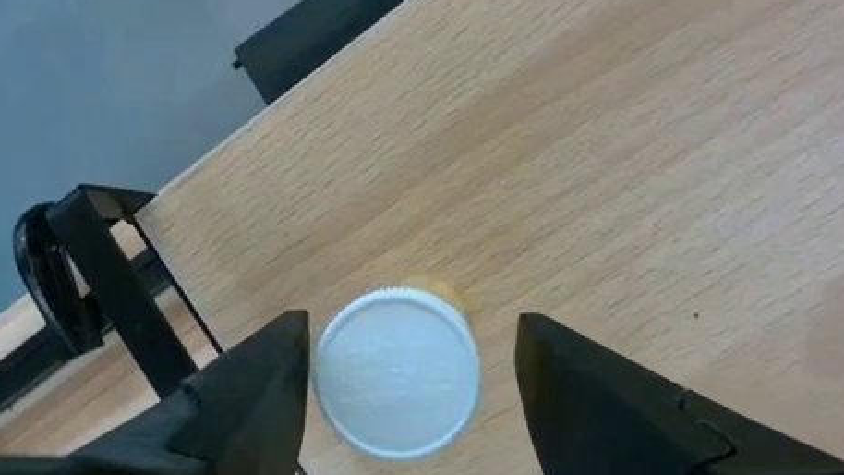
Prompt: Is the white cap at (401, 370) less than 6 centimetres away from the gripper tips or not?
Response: yes

